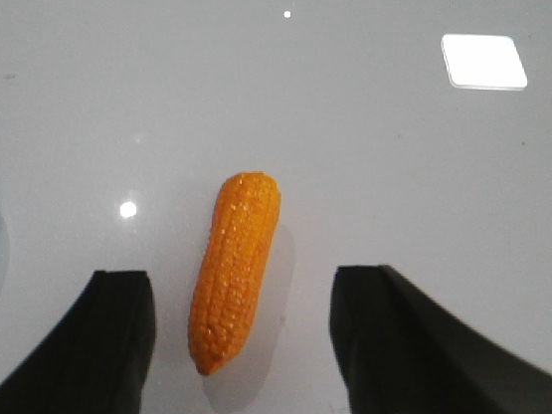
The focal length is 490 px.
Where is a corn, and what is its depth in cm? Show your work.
Location: (248, 203)
Endpoints: (206, 374), (256, 172)
Span in pixels = √((256 − 206)² + (374 − 172)²) = 208 px
True span ≈ 13.1 cm
Depth = focal length × true span / span in pixels = 490 × 13.1 / 208 = 30.9 cm
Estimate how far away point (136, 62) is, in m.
0.47
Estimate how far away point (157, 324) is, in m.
0.32
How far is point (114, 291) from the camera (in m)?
0.10
